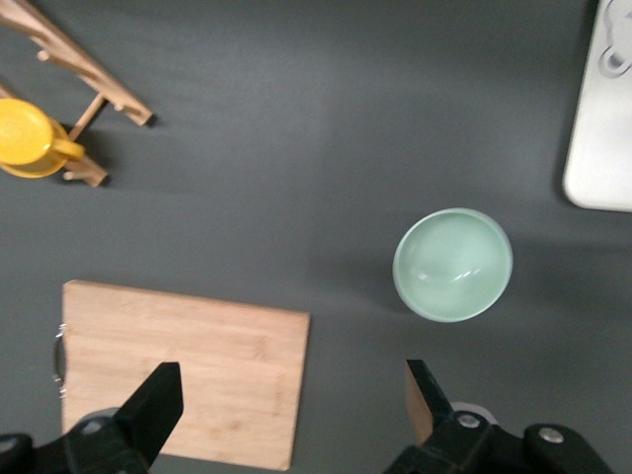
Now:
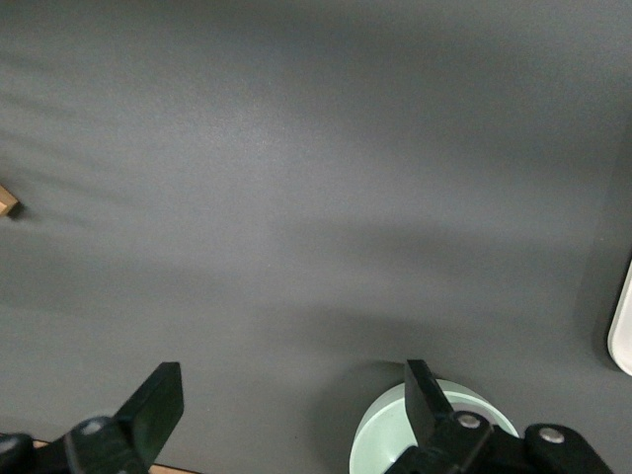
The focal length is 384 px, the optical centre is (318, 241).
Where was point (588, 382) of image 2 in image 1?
[551, 214]
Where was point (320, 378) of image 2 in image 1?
[366, 226]
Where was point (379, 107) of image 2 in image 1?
[397, 29]
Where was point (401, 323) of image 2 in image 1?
[420, 180]
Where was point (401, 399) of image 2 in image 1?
[426, 216]
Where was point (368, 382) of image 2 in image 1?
[400, 226]
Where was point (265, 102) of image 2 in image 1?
[321, 31]
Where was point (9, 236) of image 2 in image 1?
[146, 140]
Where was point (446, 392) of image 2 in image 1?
[455, 209]
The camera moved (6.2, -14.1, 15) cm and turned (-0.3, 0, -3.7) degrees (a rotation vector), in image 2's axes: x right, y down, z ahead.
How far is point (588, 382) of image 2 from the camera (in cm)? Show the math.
Same point in image 1: (551, 214)
Lens distortion: small
Corrected for the turn = (551, 214) rotated by (0.3, 0, 3.7) degrees = (552, 227)
Parallax in y = 227 − 382 = -155 px
Pixels from centre = 227 − 241 = -14 px
Depth = (focal length × move down − pixels from centre × move ahead) ÷ parallax = (384 × (-14.1) − (-14) × 15) ÷ (-155) = (-5414.4 − (-210)) ÷ (-155) = -5204.4 ÷ (-155) = 33.6 cm
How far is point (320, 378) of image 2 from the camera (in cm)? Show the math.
Same point in image 1: (366, 226)
Lens distortion: small
Corrected for the turn = (366, 226) rotated by (0.3, 0, 3.7) degrees = (367, 227)
Parallax in y = 227 − 378 = -151 px
Pixels from centre = 227 − 241 = -14 px
Depth = (focal length × move down − pixels from centre × move ahead) ÷ parallax = (384 × (-14.1) − (-14) × 15) ÷ (-151) = (-5414.4 − (-210)) ÷ (-151) = -5204.4 ÷ (-151) = 34.5 cm
